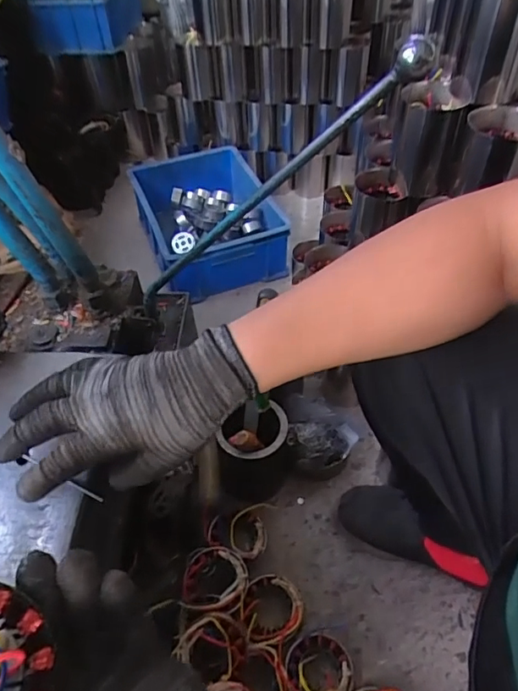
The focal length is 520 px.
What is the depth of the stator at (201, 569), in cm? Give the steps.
Endpoints: (183, 579), (248, 578)
Actual size ~ 9.2 cm
Apparent size = sqrt((248 - 183)**2 + (579 - 578)**2) = 65 px
Depth = focal length * actual size / apparent size = 520 * 9.2 / 65 = 73.6 cm
